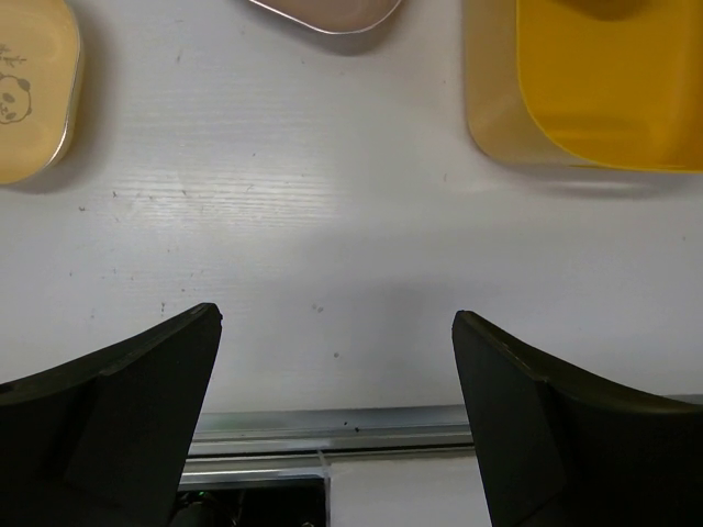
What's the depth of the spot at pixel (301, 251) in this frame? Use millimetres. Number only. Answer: 333
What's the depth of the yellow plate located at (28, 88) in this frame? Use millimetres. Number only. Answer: 303
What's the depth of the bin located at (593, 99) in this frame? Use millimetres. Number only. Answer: 339
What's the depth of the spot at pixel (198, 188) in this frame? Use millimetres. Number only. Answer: 323
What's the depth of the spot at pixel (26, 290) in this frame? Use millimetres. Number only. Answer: 319
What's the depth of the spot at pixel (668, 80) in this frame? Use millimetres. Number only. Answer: 341
